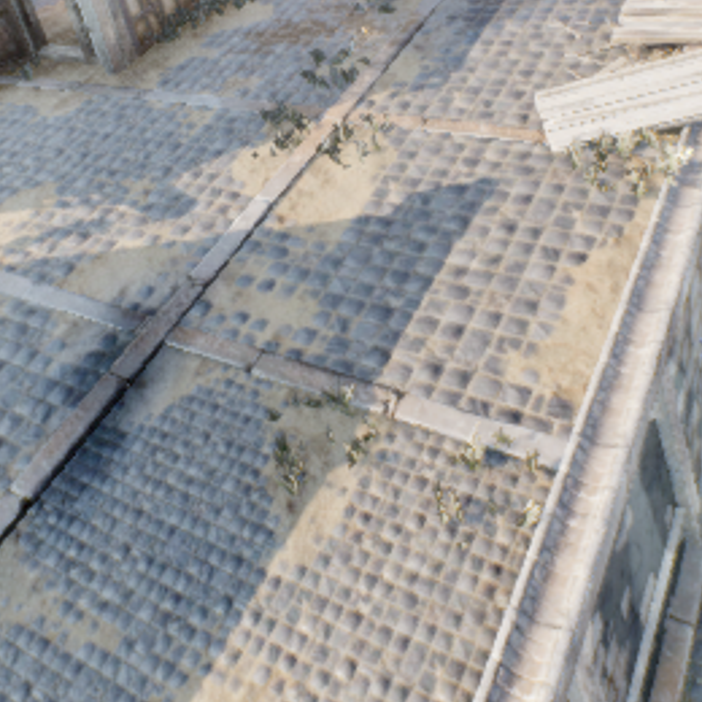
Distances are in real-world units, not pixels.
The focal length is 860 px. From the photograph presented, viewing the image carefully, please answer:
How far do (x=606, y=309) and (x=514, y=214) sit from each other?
1563 mm

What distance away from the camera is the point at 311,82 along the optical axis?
1179 centimetres

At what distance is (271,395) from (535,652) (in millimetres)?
2969

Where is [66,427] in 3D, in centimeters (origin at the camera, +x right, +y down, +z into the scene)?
(-266, 68, 803)

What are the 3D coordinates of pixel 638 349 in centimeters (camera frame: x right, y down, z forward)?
(232, -10, 778)

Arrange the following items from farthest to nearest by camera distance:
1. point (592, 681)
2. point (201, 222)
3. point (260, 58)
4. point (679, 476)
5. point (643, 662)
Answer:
point (260, 58), point (201, 222), point (679, 476), point (643, 662), point (592, 681)

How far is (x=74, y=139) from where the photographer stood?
11.9 meters

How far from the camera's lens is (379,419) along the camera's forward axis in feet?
25.3

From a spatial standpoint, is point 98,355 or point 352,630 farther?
point 98,355

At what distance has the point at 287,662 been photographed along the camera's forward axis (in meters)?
6.45

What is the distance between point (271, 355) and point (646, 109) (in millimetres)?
5087

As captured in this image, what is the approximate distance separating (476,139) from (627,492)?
4575 mm

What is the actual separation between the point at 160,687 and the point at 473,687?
209 centimetres

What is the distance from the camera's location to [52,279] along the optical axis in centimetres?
967

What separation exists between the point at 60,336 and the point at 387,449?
12.3ft

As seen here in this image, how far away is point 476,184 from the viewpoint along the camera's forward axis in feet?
31.7

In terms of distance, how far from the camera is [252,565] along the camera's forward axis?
6.96 meters

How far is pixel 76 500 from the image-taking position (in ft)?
24.8

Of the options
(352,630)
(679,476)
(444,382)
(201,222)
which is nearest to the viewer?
(352,630)

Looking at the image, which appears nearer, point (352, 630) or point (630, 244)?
point (352, 630)

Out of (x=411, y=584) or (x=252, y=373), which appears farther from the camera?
(x=252, y=373)

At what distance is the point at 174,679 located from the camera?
21.2 ft

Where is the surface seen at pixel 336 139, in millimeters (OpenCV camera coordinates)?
(-190, -2659, 10556)
